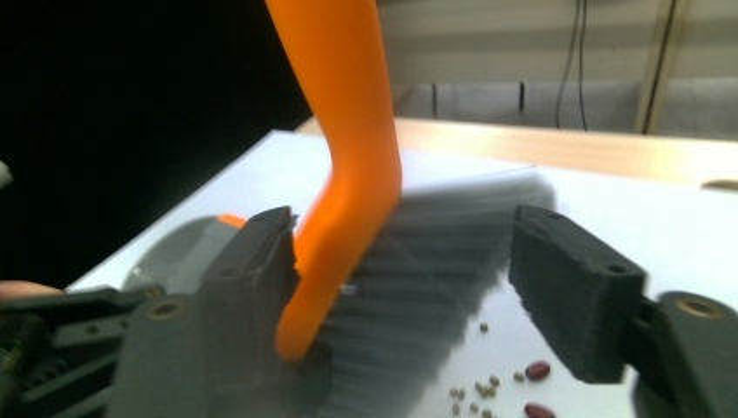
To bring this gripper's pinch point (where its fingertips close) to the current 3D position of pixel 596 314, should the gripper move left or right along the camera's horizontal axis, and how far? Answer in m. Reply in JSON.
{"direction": "right", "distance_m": 0.032}

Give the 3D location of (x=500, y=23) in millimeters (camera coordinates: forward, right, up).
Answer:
(1302, 457, 639)

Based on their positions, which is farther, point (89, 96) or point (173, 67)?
point (173, 67)

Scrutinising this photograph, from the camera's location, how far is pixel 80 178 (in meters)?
0.698

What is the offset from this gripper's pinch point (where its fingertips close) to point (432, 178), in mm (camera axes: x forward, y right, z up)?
(291, 59, 38)

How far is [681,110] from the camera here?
1363mm

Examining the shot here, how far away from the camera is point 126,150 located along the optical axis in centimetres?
75.1

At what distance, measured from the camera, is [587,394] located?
8.32 inches

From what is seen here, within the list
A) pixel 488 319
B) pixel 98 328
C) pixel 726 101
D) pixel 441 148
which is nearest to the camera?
pixel 98 328

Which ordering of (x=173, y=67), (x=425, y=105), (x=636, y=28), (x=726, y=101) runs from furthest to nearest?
(x=425, y=105), (x=726, y=101), (x=636, y=28), (x=173, y=67)

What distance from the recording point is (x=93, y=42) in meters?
0.687

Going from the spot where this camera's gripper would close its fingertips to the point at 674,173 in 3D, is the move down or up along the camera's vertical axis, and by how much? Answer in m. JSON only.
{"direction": "up", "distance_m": 0.039}

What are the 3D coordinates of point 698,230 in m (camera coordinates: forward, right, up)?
(0.272, 0.240, -0.016)

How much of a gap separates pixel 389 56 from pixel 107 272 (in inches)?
56.94

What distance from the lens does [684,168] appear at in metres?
0.347

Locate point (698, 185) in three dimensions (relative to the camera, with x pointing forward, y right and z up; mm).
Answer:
(327, 288, 20)

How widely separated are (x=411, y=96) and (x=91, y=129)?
1570 millimetres

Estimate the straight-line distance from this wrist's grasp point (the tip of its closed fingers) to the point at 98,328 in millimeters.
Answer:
114

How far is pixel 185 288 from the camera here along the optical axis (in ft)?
1.194

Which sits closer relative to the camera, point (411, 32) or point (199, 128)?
point (199, 128)

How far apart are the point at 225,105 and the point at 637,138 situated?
0.845m

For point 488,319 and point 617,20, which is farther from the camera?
point 617,20

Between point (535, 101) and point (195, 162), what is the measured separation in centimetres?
141.0

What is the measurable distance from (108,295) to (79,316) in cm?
1.1

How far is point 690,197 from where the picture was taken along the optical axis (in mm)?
296

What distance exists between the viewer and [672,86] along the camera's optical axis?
4.741ft

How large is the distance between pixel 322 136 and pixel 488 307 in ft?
1.168
